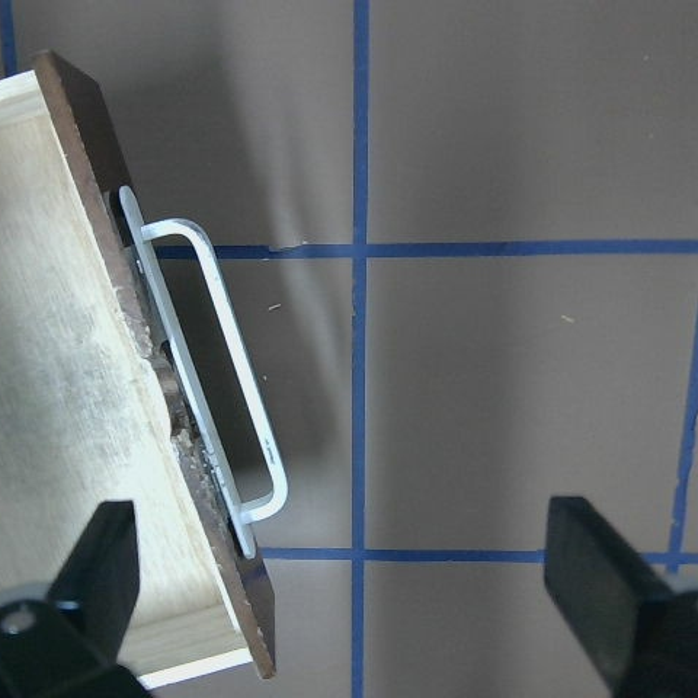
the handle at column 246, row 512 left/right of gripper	left
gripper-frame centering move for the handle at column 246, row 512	left 4 cm / down 9 cm
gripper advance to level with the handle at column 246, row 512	19 cm
